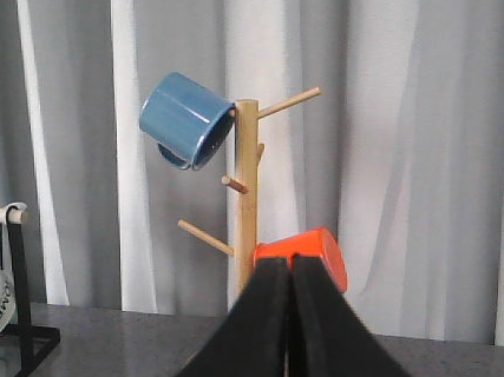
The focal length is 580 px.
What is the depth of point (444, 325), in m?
0.688
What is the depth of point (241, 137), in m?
0.547
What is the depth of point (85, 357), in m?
0.646
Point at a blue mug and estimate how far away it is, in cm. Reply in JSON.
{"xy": [187, 118], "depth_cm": 53.8}
